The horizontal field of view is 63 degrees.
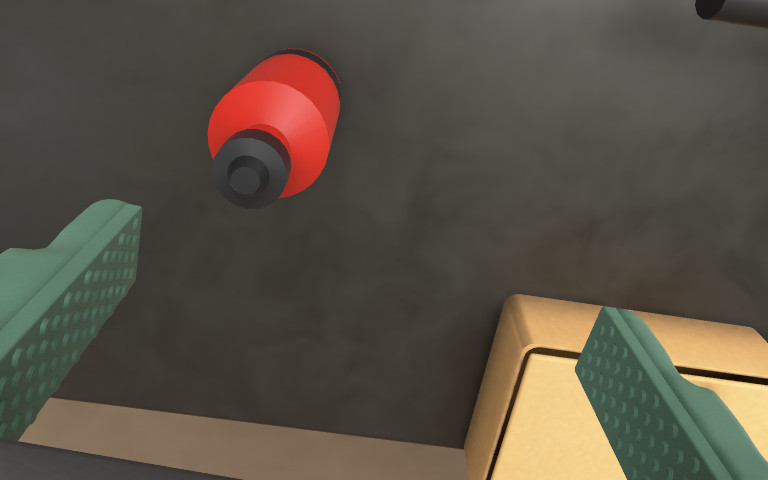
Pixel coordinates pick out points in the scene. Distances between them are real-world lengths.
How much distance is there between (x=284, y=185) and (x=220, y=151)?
0.030 metres

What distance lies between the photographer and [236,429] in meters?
1.139

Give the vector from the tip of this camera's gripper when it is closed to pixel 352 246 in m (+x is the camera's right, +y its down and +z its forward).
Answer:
(-0.020, -0.008, 0.300)

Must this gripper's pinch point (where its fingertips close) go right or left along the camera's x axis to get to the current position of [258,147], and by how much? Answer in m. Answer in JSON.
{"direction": "left", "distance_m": 0.049}

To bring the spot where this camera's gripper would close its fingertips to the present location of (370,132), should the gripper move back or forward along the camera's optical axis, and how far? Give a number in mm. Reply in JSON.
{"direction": "forward", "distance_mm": 265}

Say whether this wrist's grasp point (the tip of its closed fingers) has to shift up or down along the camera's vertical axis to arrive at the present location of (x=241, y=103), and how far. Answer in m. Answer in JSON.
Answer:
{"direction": "up", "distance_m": 0.077}

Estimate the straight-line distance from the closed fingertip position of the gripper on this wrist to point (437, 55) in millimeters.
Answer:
278

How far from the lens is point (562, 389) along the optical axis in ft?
1.365

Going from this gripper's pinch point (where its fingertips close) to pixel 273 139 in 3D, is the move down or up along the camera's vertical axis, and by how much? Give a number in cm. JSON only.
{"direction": "up", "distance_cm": 5.6}

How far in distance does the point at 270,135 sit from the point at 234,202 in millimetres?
33

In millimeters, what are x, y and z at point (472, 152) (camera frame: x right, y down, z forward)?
(60, -59, 422)

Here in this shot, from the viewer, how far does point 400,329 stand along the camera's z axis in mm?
482

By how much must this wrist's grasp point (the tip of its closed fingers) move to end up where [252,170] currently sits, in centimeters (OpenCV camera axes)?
(-5.1, -4.1, 10.6)

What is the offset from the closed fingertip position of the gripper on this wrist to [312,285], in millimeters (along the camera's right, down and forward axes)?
(-50, 21, 314)

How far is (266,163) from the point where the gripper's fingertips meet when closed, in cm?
12.9

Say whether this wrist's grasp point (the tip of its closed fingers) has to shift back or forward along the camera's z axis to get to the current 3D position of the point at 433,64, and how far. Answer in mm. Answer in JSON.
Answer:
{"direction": "forward", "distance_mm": 246}

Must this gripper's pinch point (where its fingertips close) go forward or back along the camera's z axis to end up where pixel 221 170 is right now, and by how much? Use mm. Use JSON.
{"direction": "forward", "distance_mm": 113}

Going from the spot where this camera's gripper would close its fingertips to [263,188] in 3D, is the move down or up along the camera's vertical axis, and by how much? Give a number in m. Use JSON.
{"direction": "up", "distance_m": 0.035}

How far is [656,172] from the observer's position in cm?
42.8

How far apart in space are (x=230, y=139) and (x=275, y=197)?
0.031m
